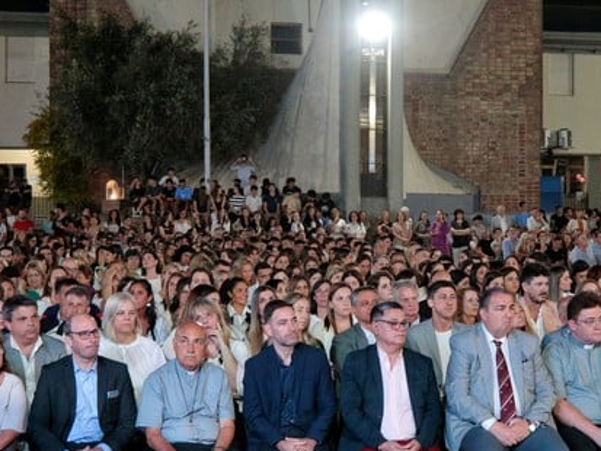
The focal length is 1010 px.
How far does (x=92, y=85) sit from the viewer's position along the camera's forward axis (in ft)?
82.7

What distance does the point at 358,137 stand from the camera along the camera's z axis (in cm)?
2473

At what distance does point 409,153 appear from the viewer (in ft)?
83.3

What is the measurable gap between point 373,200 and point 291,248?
11.3 m

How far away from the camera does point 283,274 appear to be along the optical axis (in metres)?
9.73

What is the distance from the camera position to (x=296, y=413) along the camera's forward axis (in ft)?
19.3

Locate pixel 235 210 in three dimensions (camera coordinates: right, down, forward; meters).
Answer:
(-1.31, -0.31, 20.65)

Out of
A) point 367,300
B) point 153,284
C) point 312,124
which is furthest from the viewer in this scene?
point 312,124

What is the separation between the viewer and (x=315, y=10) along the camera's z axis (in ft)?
90.5

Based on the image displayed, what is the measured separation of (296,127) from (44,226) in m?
6.86

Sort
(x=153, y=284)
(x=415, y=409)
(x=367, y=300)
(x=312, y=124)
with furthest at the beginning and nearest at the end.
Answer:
(x=312, y=124), (x=153, y=284), (x=367, y=300), (x=415, y=409)

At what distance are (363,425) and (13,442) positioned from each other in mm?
1889

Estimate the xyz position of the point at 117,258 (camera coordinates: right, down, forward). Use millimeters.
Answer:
(-2043, 364, 11520)

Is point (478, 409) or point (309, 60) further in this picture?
point (309, 60)

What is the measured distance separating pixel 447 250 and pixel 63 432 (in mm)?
13830

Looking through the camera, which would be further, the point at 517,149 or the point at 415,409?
the point at 517,149

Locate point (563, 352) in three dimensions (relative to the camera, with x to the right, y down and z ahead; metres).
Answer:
(1.61, 0.78, 6.09)

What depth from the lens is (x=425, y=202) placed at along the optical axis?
2495 cm

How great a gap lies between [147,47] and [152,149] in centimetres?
256

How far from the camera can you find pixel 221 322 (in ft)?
23.2

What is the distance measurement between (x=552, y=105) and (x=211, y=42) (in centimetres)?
1093

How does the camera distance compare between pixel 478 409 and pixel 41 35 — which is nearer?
pixel 478 409

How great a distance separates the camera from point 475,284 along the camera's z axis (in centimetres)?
973
